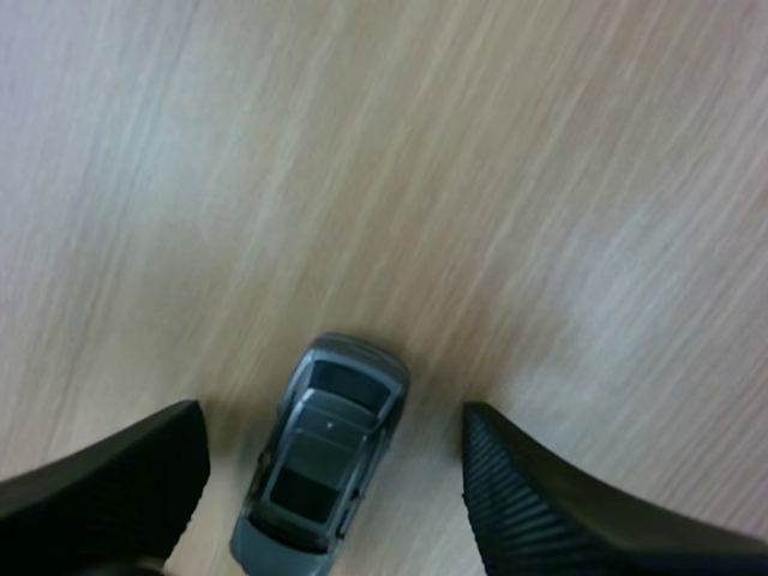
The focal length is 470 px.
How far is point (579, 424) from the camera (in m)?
0.12
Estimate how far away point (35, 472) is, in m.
0.07
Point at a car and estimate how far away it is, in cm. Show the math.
Pixel: (340, 408)
Edges: (268, 442), (368, 483)
Size in pixels = sqrt((368 - 268)^2 + (483 - 442)^2) = 108 px
Physical size: about 2.5 cm
Distance = focal length * physical size / size in pixels = 470 * 2.5 / 108 = 10.9 cm
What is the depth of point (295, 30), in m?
0.10
